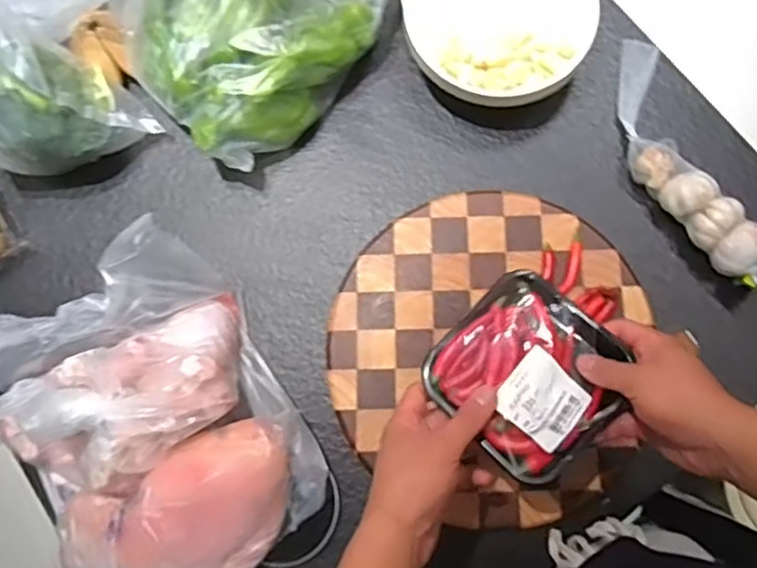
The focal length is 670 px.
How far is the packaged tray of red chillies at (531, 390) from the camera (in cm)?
54.0
